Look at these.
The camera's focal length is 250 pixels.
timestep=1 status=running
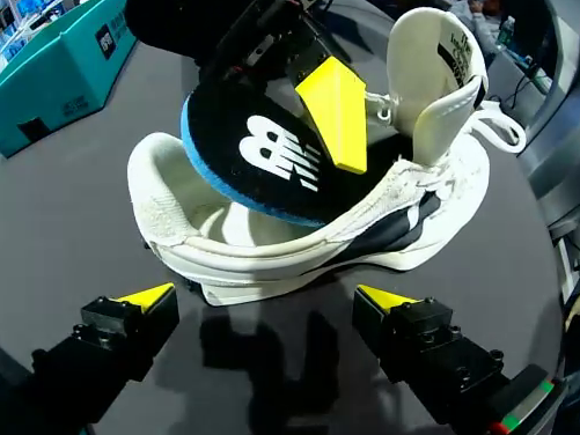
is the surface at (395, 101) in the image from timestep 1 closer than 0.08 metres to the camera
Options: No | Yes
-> No
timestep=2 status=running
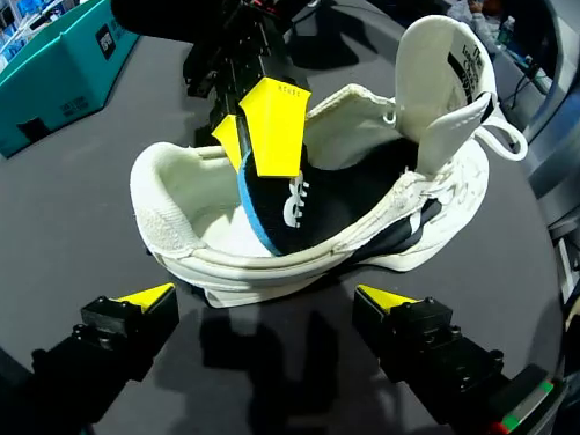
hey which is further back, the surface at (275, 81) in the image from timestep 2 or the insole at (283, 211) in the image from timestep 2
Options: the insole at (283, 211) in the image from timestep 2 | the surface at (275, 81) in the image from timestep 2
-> the insole at (283, 211) in the image from timestep 2
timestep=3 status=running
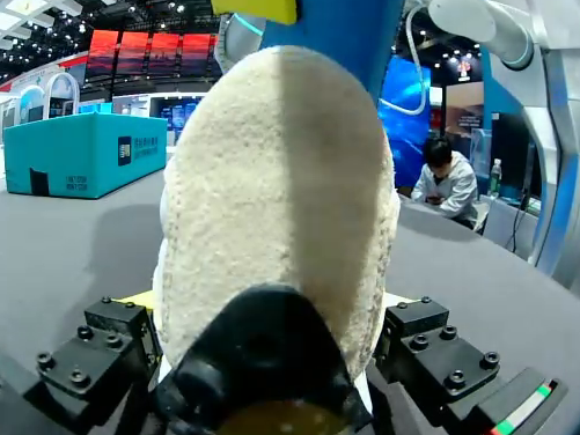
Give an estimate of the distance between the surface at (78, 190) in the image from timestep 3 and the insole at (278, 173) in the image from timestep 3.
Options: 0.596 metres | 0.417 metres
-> 0.417 metres
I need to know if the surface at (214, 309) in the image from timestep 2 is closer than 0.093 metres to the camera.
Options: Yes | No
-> No
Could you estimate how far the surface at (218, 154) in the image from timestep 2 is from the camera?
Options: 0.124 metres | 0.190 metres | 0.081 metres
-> 0.124 metres
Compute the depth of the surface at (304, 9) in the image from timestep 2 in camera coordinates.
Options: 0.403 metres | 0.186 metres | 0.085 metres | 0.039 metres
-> 0.403 metres
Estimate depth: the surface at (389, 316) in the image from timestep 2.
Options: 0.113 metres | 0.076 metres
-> 0.076 metres
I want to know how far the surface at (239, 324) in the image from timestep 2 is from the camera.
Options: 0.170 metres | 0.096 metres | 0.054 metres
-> 0.170 metres
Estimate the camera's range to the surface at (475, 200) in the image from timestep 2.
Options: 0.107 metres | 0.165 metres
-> 0.165 metres
